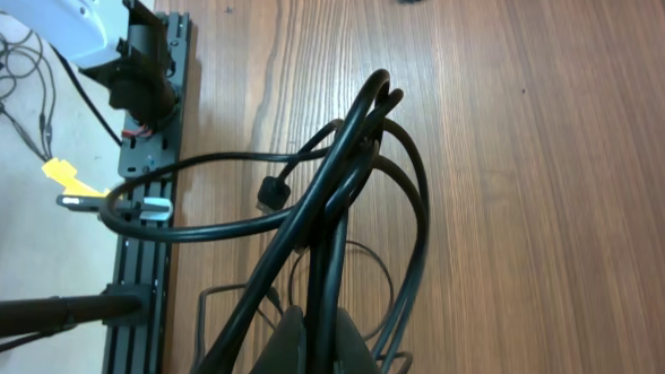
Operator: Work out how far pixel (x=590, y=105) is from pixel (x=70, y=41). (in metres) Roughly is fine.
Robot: The distance is about 0.65 m.
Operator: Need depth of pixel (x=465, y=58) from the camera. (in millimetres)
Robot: Around 552 mm.
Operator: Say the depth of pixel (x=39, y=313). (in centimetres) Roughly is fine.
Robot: Pixel (x=39, y=313) sits about 26 cm away.
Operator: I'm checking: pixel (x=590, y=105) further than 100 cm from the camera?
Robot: nope
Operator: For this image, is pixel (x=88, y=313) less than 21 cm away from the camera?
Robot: nope
